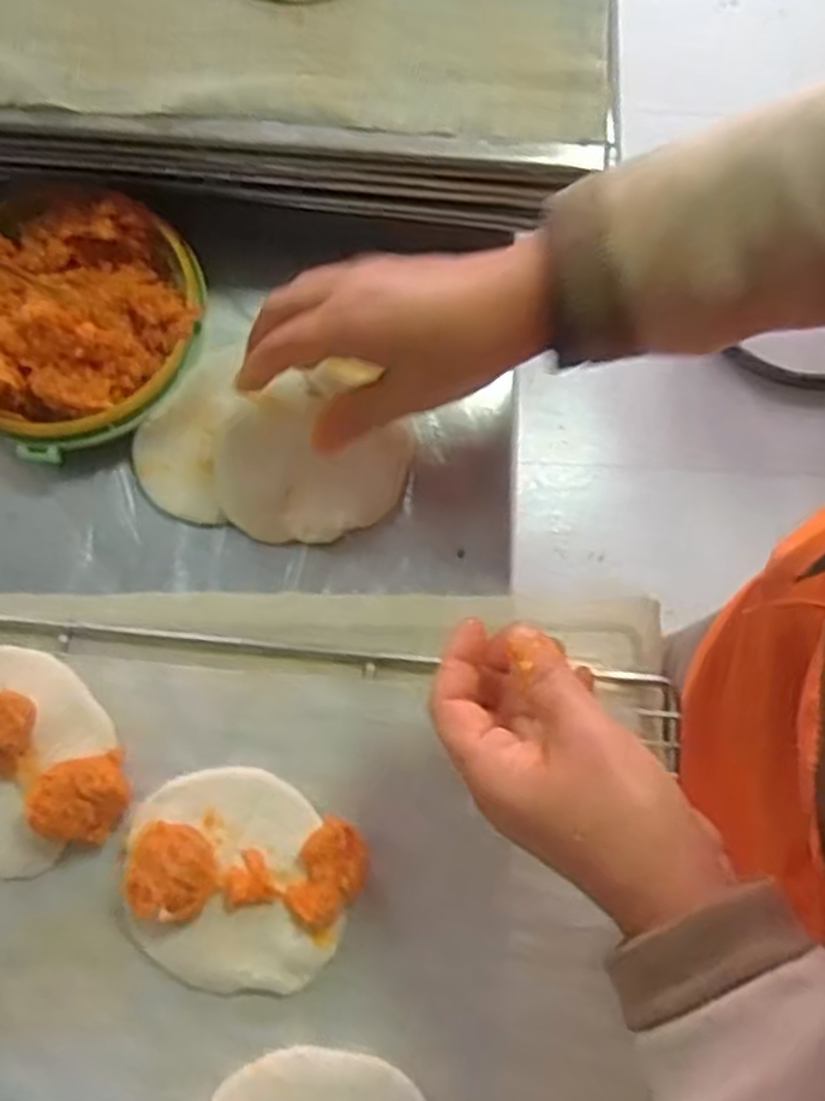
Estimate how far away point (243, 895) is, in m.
0.38
